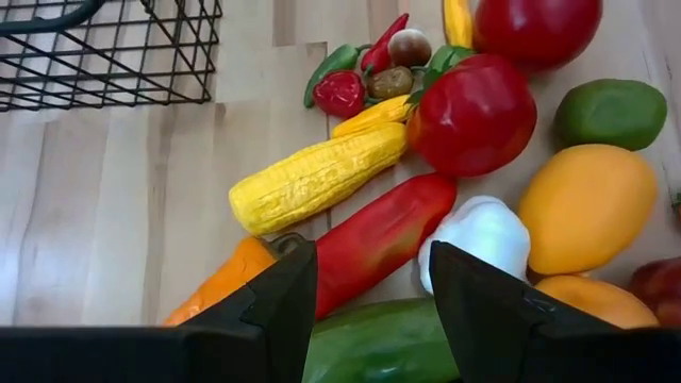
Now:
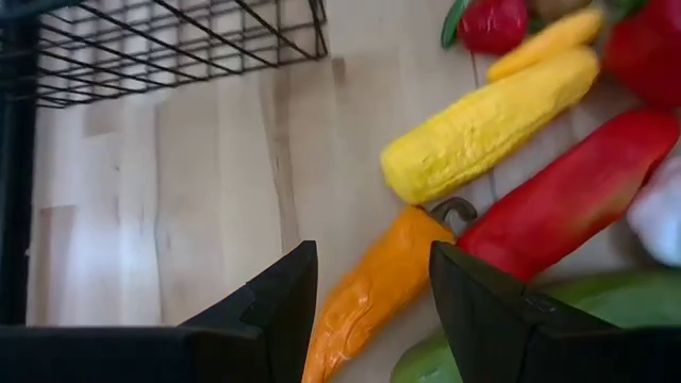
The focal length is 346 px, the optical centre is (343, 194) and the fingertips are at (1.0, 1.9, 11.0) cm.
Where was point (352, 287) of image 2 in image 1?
[190, 305]
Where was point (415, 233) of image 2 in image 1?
[247, 259]
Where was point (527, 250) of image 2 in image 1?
[336, 280]
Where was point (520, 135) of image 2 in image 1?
[340, 185]
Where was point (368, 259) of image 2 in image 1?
[209, 280]
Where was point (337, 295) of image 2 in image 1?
[178, 311]
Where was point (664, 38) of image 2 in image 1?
[434, 127]
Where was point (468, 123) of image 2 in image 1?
[299, 172]
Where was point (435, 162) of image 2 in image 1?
[268, 201]
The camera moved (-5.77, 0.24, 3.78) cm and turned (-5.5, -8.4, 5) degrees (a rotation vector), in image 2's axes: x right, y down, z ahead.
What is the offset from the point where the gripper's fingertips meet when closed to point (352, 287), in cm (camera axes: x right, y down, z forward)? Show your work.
Match in image 1: (190, 305)
Lens distortion: small
With the camera's turn undone = (190, 305) rotated by (5.5, 8.4, -5) degrees = (258, 275)
Parallax in x = 258 - 352 = -94 px
Pixels from centre = 258 - 343 = -85 px
Depth = (focal length × move right - pixels from centre × move ahead) / parallax = (346 × (-5.77) - (-85) × 3.78) / (-94) = (-1996.42 - (-321.3)) / (-94) = -1675.12 / (-94) = 17.8 cm
Right of the camera = (x - centre x) × depth / focal length = (352 - 343) × 17.8 / 346 = 0.5 cm
Down from the camera = (y - centre y) × depth / focal length = (287 - 194) × 17.8 / 346 = 4.8 cm
From the fingertips = (right, down, depth) - fingertips = (0.5, 4.8, 17.8) - (1.0, 1.9, 11.0) = (-0.5, 2.9, 6.8) cm
Would closing now pinch that exact spot? no
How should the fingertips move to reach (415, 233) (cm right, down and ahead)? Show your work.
Match in image 1: (247, 259)
Lens distortion: small
With the camera's turn undone = (247, 259) rotated by (5.5, 8.4, -5) degrees = (305, 229)
Parallax in x = 305 - 415 = -110 px
Pixels from centre = 305 - 343 = -38 px
Depth = (focal length × move right - pixels from centre × move ahead) / parallax = (346 × (-5.77) - (-38) × 3.78) / (-110) = (-1996.42 - (-143.64)) / (-110) = -1852.78 / (-110) = 16.8 cm
Right of the camera = (x - centre x) × depth / focal length = (415 - 343) × 16.8 / 346 = 3.5 cm
Down from the camera = (y - centre y) × depth / focal length = (233 - 194) × 16.8 / 346 = 1.9 cm
From the fingertips = (right, down, depth) - fingertips = (3.5, 1.9, 16.8) - (1.0, 1.9, 11.0) = (2.5, 0.0, 5.8) cm
Would closing now pinch that exact spot? no
